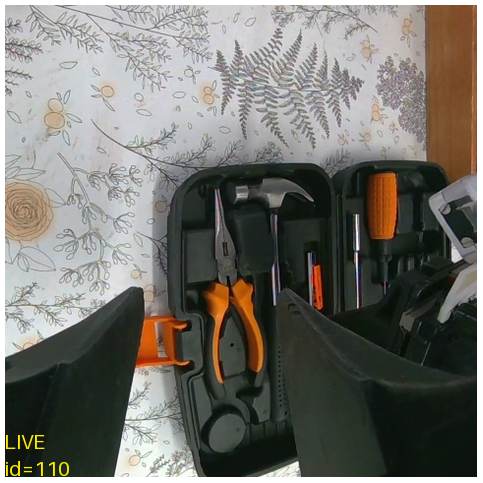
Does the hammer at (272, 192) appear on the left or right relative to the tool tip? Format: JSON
{"answer": "right"}
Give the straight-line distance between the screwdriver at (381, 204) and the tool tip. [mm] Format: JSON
{"answer_mm": 261}
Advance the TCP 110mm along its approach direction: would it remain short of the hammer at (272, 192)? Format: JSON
{"answer": true}
